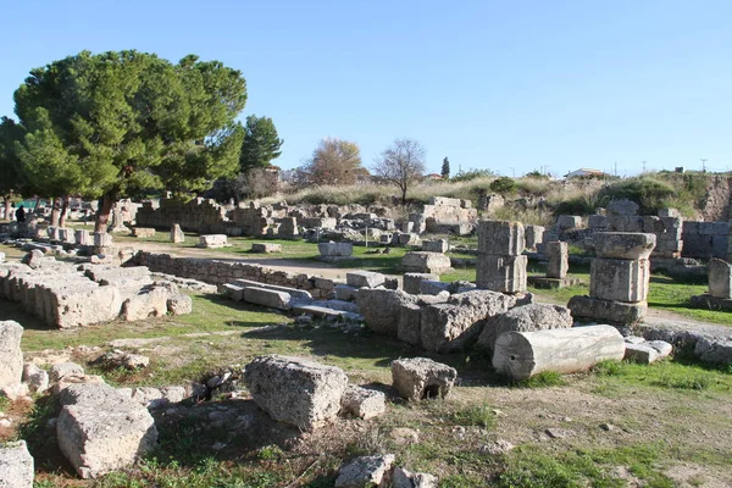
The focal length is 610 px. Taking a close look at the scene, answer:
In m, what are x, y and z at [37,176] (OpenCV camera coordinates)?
(-13.14, -2.71, 24.41)

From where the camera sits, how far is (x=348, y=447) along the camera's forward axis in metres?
4.83

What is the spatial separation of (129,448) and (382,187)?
40.7 m

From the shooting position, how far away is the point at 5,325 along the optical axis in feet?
21.1

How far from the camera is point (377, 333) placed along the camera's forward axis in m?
9.52

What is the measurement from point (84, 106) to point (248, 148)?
2974 centimetres

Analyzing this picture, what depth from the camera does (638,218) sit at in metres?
19.8

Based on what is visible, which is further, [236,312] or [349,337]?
[236,312]

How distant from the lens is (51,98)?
89.8 ft

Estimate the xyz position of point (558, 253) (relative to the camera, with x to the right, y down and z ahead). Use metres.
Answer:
(4.88, 0.23, 15.51)

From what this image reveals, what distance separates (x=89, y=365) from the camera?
754cm

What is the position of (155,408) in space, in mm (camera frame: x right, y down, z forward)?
(-2050, 1599, 5949)

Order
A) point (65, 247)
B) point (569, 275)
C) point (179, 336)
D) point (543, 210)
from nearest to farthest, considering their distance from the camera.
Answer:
point (179, 336), point (569, 275), point (65, 247), point (543, 210)

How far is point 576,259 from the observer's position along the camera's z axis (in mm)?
19609

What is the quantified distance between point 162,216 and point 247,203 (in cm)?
1132

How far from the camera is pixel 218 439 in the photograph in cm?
527

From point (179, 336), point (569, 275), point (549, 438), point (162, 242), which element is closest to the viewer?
point (549, 438)

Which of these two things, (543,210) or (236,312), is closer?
(236,312)

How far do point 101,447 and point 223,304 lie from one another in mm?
8086

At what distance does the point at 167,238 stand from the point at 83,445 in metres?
26.5

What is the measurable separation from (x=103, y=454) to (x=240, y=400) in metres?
1.49

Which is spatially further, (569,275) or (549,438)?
(569,275)

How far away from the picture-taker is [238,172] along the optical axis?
50.5m
